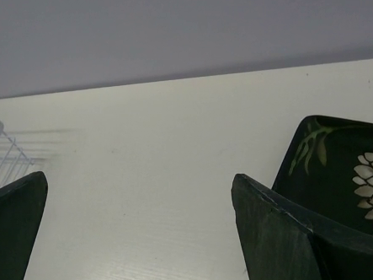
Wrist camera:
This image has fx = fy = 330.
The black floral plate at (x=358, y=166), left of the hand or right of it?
right

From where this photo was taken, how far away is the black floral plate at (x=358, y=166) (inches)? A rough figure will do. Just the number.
14

